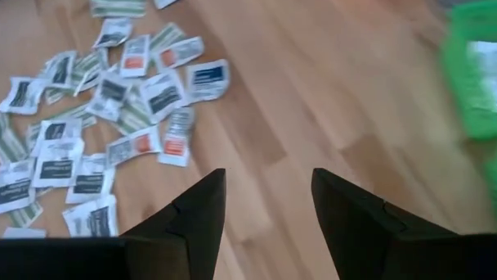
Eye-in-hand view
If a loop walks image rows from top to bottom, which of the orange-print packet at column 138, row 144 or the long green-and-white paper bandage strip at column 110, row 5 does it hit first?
the long green-and-white paper bandage strip
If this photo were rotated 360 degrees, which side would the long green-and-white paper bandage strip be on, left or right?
left
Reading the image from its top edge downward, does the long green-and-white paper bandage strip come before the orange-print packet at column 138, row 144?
yes
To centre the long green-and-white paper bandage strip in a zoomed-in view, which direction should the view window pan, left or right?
left
